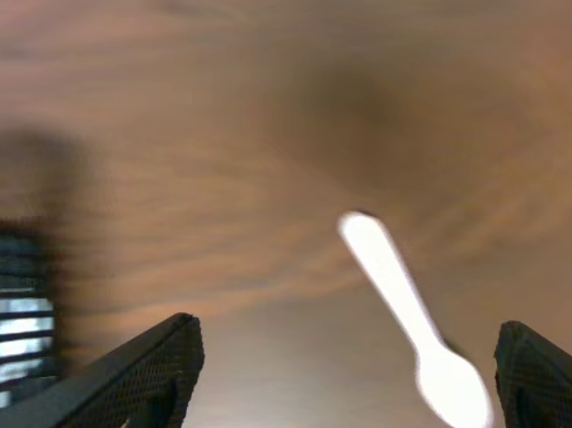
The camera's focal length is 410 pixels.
> By how much should the gripper move forward to bring its tips level with the white spoon at (449, 382)? Report lengths in centimetres.
13.0 cm.
> what in-plane offset gets the end effector aligned with the white spoon at (449, 382) in the wrist cam view
Report lengths in centimetres.
Right: 6.9 cm, down: 15.8 cm.
